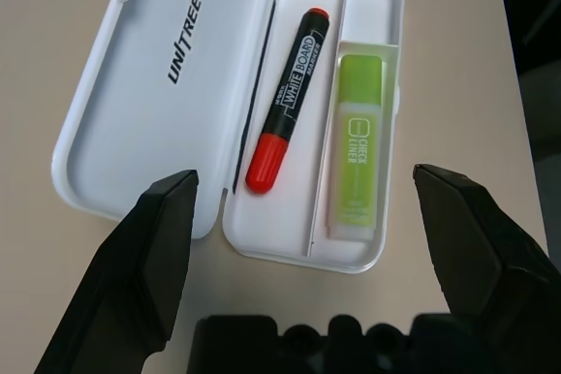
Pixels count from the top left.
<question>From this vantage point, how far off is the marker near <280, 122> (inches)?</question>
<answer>Roughly 8.4 in.</answer>
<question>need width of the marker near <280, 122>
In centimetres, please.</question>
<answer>Probably around 1.6 cm.</answer>
